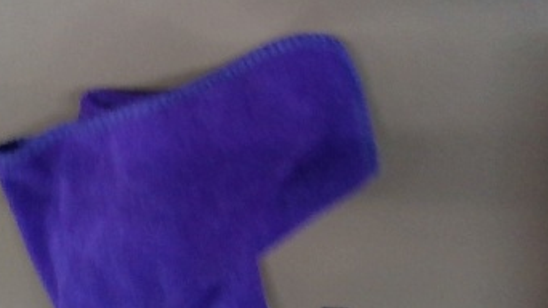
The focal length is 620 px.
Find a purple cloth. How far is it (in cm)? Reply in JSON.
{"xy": [151, 204], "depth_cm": 26.0}
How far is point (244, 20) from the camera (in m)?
0.266
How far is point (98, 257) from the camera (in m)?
0.274
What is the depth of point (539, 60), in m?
0.266
